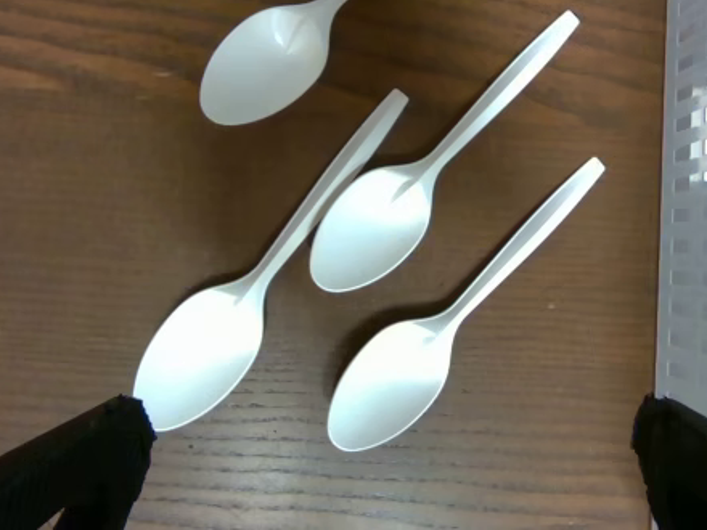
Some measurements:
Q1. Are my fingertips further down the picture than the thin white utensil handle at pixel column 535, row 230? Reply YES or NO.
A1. YES.

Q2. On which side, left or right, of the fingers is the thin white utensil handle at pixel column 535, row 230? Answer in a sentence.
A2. To bring the tool in line with the thin white utensil handle at pixel column 535, row 230, nudge it right.

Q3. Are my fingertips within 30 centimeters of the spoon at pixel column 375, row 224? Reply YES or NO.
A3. YES.

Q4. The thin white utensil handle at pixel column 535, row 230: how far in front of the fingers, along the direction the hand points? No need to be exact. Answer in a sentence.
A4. The approach depth from the fingertips to the thin white utensil handle at pixel column 535, row 230 is about 14 centimeters.

